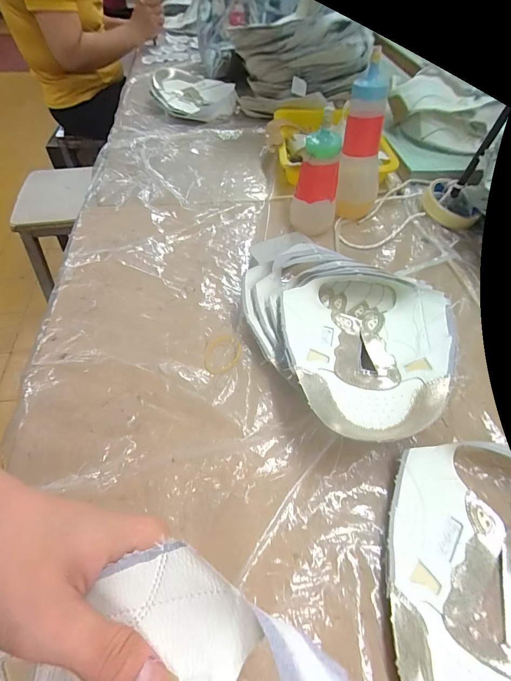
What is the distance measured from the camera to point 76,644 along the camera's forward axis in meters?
0.128

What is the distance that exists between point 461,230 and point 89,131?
1.098m

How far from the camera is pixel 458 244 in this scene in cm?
48.3

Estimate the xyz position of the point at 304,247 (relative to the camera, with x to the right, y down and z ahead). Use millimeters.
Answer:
(59, -112, 413)

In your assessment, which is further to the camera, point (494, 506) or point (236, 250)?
point (236, 250)

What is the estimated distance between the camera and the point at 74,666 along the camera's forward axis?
0.126 metres

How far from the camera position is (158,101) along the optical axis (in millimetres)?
720

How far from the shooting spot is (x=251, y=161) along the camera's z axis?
0.616 m

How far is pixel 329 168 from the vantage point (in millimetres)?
436

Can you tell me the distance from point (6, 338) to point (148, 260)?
1.065 meters

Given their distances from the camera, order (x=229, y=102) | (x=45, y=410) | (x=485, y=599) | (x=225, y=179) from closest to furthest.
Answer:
1. (x=485, y=599)
2. (x=45, y=410)
3. (x=225, y=179)
4. (x=229, y=102)

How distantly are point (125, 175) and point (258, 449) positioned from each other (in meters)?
0.518

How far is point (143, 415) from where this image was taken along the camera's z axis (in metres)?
0.337

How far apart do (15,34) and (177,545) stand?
1398 millimetres

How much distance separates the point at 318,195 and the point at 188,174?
0.249 metres

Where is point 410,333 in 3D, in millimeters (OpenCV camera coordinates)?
(161, -7, 357)

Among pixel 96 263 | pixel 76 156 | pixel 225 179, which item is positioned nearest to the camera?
pixel 96 263

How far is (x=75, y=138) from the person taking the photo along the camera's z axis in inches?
43.97

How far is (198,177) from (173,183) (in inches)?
1.68

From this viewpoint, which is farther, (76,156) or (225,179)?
(76,156)

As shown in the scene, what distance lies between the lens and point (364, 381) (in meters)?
0.325

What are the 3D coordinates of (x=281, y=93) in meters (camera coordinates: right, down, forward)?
(0.047, -0.457, 0.637)

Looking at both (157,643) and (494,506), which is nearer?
(157,643)
